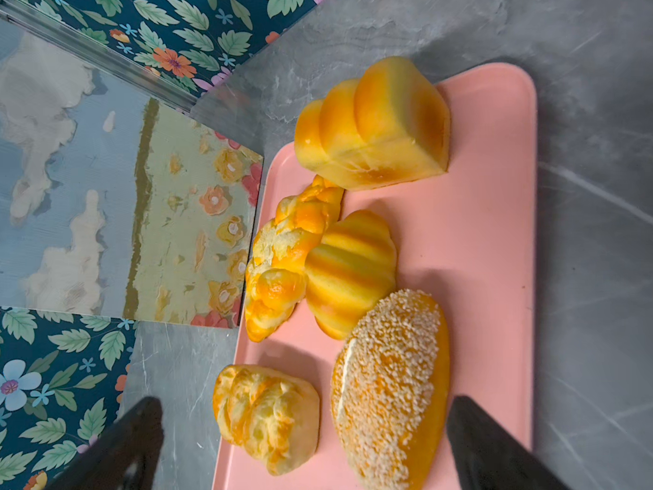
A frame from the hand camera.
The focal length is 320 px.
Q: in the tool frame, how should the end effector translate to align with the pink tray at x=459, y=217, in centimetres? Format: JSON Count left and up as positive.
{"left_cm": -10.3, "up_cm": 0.1}
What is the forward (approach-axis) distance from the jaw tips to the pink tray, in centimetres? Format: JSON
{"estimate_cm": 12.6}
